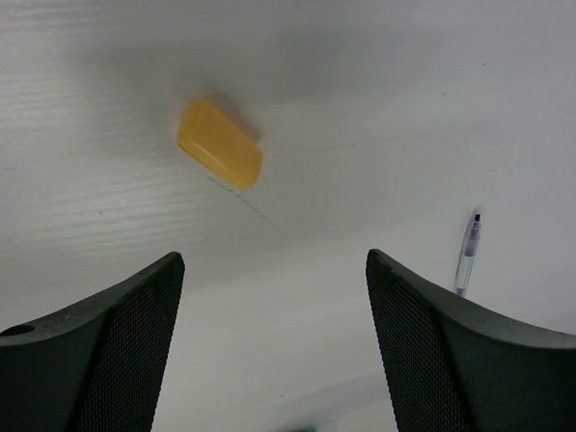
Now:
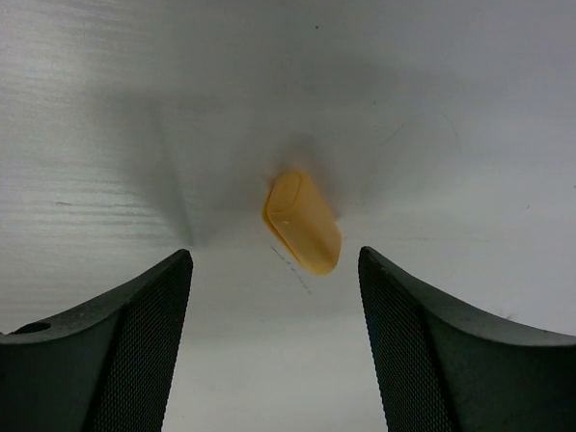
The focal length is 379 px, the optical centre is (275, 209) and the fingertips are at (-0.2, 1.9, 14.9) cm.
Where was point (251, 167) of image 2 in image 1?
[156, 104]
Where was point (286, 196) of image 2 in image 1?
[187, 122]
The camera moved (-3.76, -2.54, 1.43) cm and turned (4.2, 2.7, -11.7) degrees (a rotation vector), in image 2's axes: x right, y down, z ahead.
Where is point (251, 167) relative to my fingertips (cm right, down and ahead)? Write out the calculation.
Match in image 1: (156, 104)
Lens distortion: small
Corrected for the turn = (156, 104) rotated by (-4.2, -2.7, 11.7) degrees = (160, 108)
Parallax in x = 160 - 251 = -91 px
Pixels from centre = 160 - 275 = -115 px
Depth = (focal length × move right - pixels from centre × move ahead) / parallax = (379 × (-3.76) - (-115) × 1.43) / (-91) = (-1425.04 - (-164.45)) / (-91) = -1260.59 / (-91) = 13.9 cm
Right of the camera = (x - centre x) × depth / focal length = (251 - 275) × 13.9 / 379 = -0.9 cm
Down from the camera = (y - centre y) × depth / focal length = (167 - 209) × 13.9 / 379 = -1.5 cm
Offset = (right, down, depth) - fingertips = (-0.9, -1.5, 13.9) - (-0.2, 1.9, 14.9) = (-0.7, -3.4, -1.0) cm
Between the fingers? no
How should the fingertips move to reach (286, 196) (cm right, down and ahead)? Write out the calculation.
Match in image 1: (187, 122)
Lens distortion: small
Corrected for the turn = (187, 122) rotated by (-4.2, -2.7, 11.7) degrees = (186, 132)
Parallax in x = 186 - 286 = -100 px
Pixels from centre = 186 - 275 = -89 px
Depth = (focal length × move right - pixels from centre × move ahead) / parallax = (379 × (-3.76) - (-89) × 1.43) / (-100) = (-1425.04 - (-127.27)) / (-100) = -1297.77 / (-100) = 13.0 cm
Right of the camera = (x - centre x) × depth / focal length = (286 - 275) × 13.0 / 379 = 0.4 cm
Down from the camera = (y - centre y) × depth / focal length = (196 - 209) × 13.0 / 379 = -0.4 cm
Offset = (right, down, depth) - fingertips = (0.4, -0.4, 13.0) - (-0.2, 1.9, 14.9) = (0.6, -2.3, -1.9) cm
Between the fingers? no
